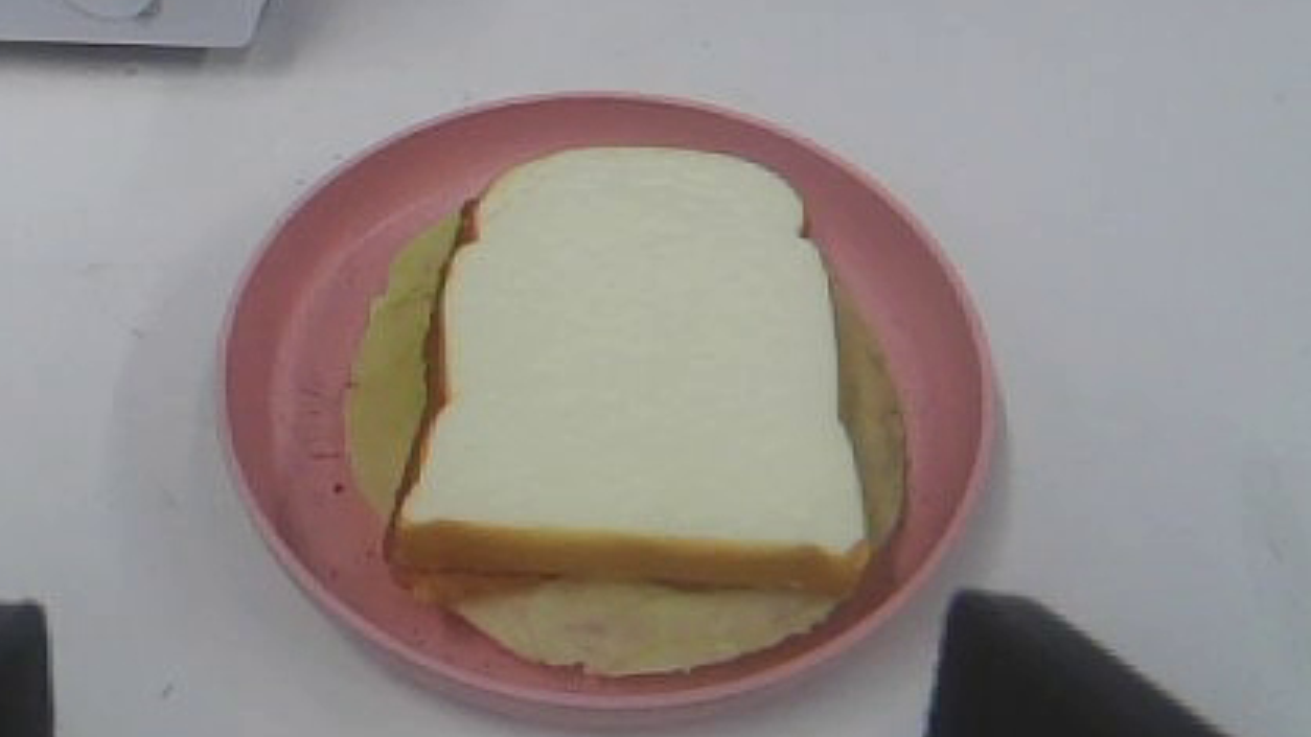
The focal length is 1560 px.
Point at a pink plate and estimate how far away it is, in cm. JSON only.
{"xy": [318, 271], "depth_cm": 46.8}
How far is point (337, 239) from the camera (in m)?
0.473
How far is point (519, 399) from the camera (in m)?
0.391
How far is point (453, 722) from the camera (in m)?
0.388
